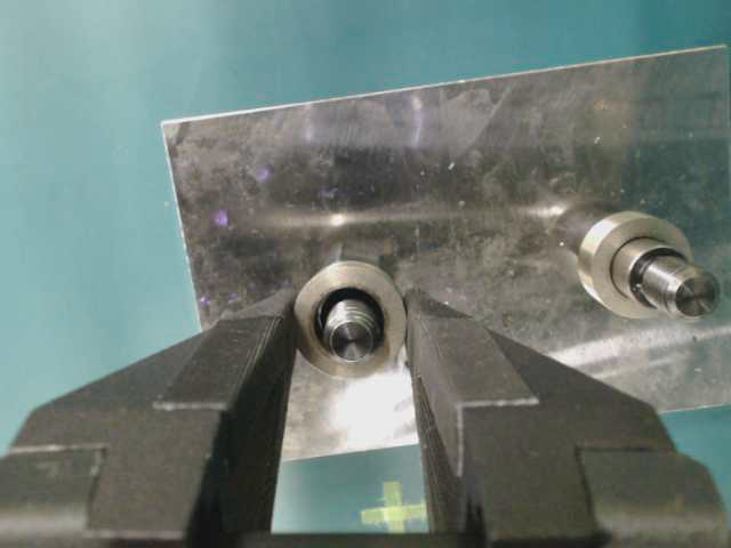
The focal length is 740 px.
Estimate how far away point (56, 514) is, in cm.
7.0
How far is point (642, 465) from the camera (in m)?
0.077
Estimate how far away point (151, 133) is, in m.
0.219
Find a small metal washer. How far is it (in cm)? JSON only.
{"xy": [344, 274], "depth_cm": 16.4}
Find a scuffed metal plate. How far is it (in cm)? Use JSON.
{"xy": [446, 179], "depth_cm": 19.9}
